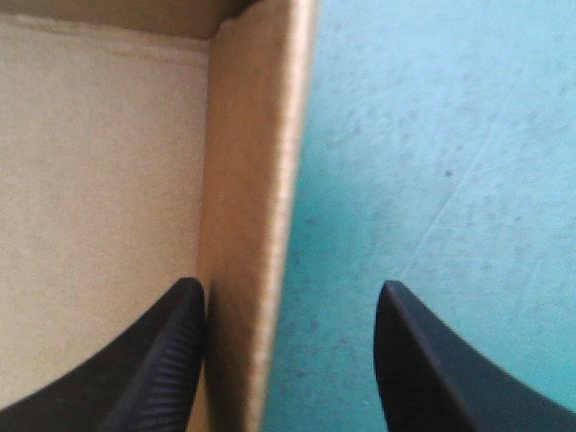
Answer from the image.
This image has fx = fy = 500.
How far away does point (438, 7) sit from the point where this was shot?
157 mm.

How far away from the viewer does point (306, 234) sit?
177 mm.

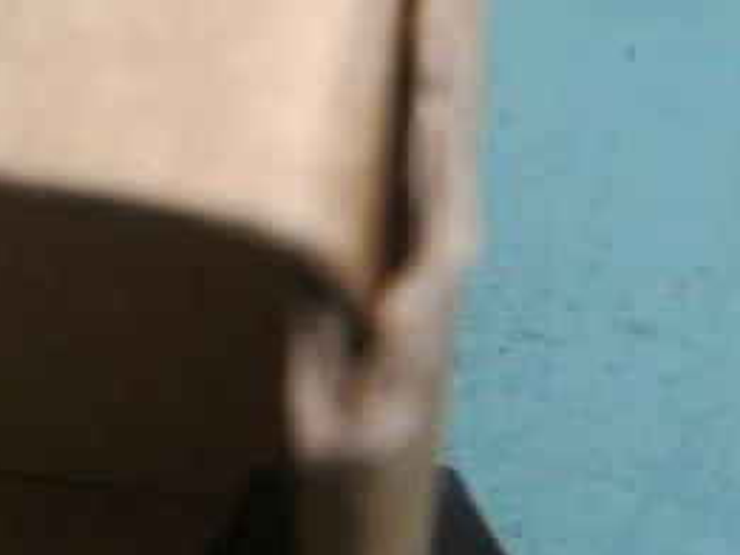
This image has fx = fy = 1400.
How far away does point (593, 329) sit from the point where this was shot?
270 mm.

How far away from the viewer does point (713, 35) sit?
311 mm.

